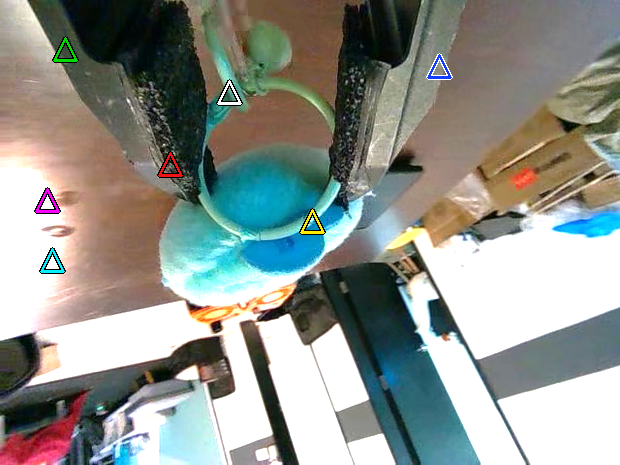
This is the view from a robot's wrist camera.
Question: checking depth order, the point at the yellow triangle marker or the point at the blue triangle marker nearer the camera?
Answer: the point at the blue triangle marker

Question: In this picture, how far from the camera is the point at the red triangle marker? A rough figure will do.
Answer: 3 inches

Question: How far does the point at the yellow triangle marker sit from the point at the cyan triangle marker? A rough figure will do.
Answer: 14 inches

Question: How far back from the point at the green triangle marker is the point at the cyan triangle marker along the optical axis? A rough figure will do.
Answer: 12 inches

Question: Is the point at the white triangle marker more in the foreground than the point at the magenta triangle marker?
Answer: yes

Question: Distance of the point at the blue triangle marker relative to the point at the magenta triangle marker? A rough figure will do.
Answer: 13 inches

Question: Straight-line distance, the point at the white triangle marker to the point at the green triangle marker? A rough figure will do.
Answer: 2 inches

